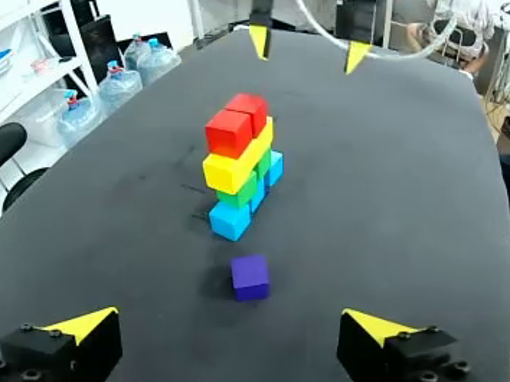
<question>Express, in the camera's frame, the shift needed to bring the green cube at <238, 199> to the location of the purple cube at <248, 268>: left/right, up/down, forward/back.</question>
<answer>Right 0.8 centimeters / down 6.0 centimeters / back 2.9 centimeters</answer>
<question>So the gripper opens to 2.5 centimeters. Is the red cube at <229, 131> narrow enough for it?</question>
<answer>No</answer>
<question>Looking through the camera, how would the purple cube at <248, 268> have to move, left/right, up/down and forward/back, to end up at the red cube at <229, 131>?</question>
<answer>Left 1.6 centimeters / up 11.6 centimeters / back 1.3 centimeters</answer>
